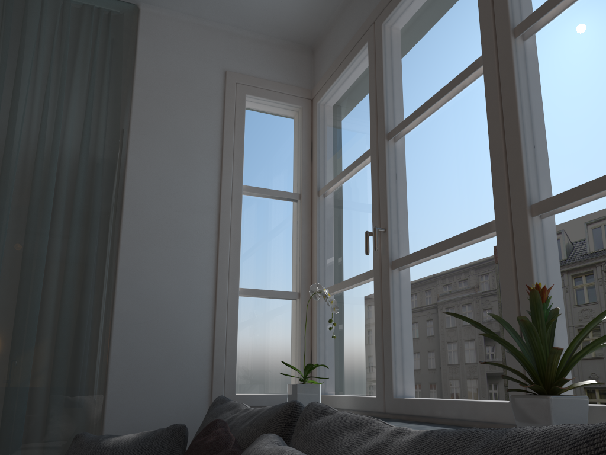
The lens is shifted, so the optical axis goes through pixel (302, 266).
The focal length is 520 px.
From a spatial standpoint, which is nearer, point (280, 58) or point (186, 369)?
point (186, 369)

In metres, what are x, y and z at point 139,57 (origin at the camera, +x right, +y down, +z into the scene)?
(-0.81, -1.03, 2.58)

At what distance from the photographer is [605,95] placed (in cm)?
2249

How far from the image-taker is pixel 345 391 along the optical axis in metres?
27.2

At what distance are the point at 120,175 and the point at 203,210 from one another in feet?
1.35

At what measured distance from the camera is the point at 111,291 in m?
2.31

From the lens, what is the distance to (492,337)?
100 centimetres

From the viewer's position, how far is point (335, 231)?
3619cm

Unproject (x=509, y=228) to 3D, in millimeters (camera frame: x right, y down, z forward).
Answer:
(559, -104, 1418)

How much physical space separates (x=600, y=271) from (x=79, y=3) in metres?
63.1

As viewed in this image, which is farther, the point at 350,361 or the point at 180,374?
the point at 350,361

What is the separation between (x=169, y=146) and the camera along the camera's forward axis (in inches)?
100

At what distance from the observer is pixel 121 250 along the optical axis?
236 centimetres

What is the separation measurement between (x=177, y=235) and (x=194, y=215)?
131mm

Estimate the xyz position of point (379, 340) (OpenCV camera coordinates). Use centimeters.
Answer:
(29, 28, 200)

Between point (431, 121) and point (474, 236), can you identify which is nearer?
point (474, 236)

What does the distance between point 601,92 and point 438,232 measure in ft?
30.4

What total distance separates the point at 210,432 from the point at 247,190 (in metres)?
1.48

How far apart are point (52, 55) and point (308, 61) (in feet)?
4.32

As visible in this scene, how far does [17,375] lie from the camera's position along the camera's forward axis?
2108 millimetres

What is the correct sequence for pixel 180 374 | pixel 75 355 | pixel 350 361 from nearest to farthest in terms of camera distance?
1. pixel 75 355
2. pixel 180 374
3. pixel 350 361

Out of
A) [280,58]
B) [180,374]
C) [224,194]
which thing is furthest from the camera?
[280,58]

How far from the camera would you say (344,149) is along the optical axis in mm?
27301
